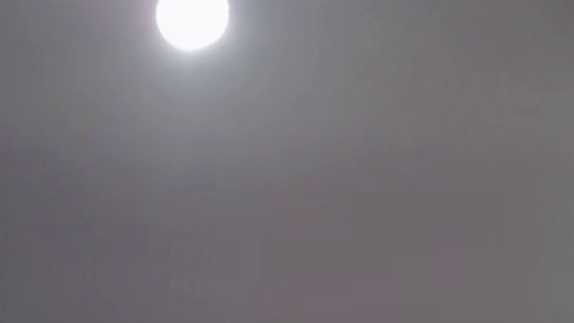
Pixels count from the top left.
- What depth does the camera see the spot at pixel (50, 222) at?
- 97.4 centimeters
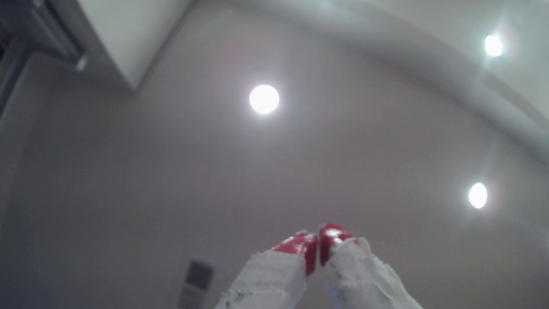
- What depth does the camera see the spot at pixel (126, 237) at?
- 92.7 centimeters
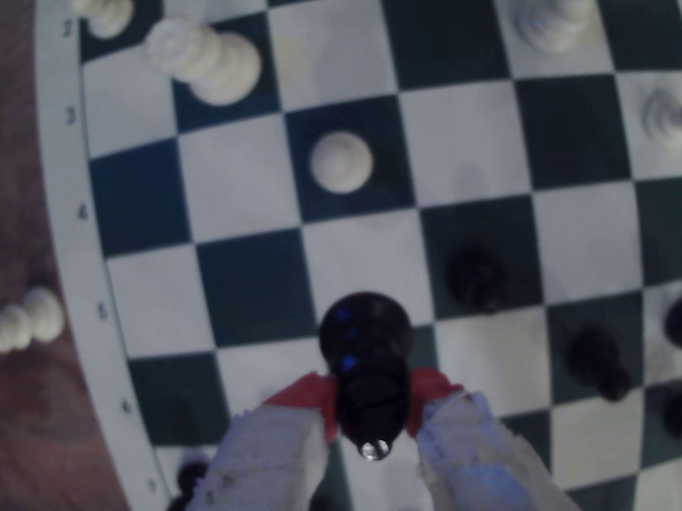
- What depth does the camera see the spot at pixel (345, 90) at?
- 17.7 centimeters
